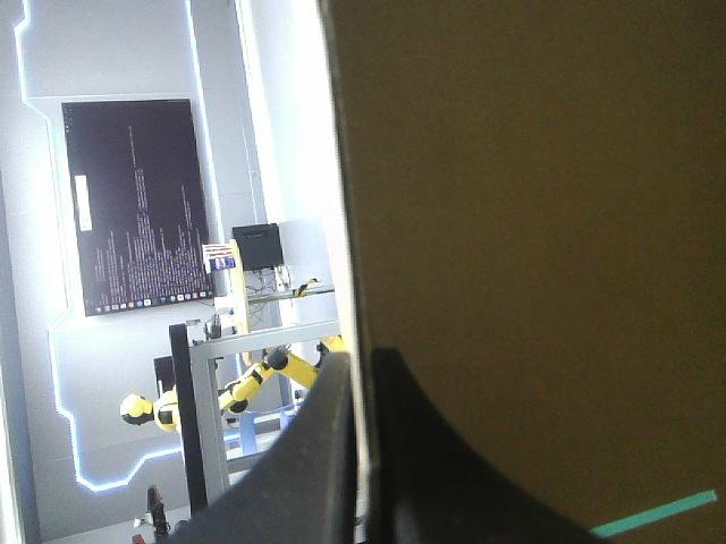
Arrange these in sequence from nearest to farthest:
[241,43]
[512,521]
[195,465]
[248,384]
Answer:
1. [512,521]
2. [195,465]
3. [248,384]
4. [241,43]

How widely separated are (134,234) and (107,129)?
2.571 ft

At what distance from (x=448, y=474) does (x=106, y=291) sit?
4.389 metres

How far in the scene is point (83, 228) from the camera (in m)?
4.033

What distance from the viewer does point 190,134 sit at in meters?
4.287

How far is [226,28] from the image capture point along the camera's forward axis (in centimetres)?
442.9

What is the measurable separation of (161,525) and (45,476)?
7.597 feet

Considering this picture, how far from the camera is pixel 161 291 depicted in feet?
13.635

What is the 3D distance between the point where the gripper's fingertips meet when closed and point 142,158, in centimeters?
440.8

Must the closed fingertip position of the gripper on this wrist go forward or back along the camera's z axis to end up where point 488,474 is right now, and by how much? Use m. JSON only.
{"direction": "back", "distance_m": 0.047}

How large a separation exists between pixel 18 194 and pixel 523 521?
15.038ft

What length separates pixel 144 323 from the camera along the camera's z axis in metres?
4.126

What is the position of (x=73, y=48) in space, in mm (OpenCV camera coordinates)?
(-2064, -1421, 4103)

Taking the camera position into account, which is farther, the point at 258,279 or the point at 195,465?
the point at 258,279

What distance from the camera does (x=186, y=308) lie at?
4.209 meters

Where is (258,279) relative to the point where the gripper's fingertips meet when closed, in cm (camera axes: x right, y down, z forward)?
(-73.4, 22.8, 397.0)

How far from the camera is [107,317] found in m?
4.063

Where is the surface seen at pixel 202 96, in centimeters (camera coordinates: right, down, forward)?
(-120.2, -113.7, 434.5)

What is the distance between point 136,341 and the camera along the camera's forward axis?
410.7 cm

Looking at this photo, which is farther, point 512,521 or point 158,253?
point 158,253

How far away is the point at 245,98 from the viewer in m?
4.441

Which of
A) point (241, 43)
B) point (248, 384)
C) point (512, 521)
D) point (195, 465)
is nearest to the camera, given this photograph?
point (512, 521)

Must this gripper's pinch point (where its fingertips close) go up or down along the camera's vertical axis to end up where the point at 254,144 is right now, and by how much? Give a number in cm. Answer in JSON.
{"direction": "up", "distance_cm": 82.1}

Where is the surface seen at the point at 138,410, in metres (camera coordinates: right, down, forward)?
(-1.211, 0.924, 3.122)

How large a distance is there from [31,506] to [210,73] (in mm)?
3345

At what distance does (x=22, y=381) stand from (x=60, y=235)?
1.034 meters

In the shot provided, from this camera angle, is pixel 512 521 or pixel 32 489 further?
pixel 32 489
